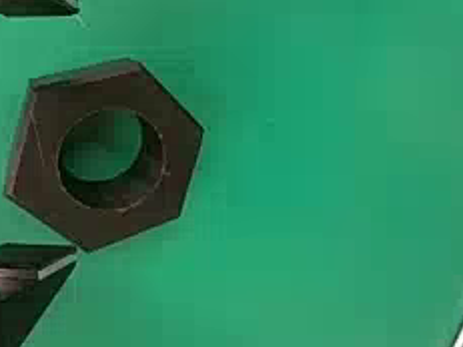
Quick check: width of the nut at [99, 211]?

roughly 8.4cm

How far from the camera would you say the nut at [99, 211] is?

roughly 21.4cm

